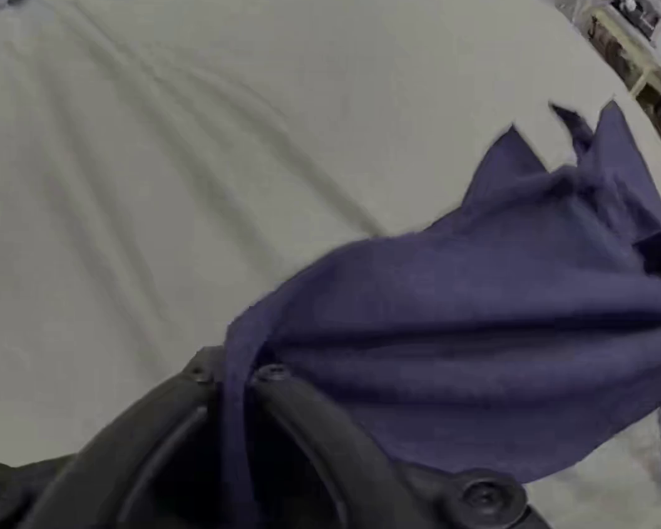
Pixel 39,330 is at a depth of 141 millimetres.
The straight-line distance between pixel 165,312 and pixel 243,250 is 55 millimetres.
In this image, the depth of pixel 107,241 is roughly 172 millimetres.
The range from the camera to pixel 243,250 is 193 millimetres.
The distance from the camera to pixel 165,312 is 167 millimetres.
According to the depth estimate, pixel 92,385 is 141 millimetres from the camera.
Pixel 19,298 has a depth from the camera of 142 millimetres.
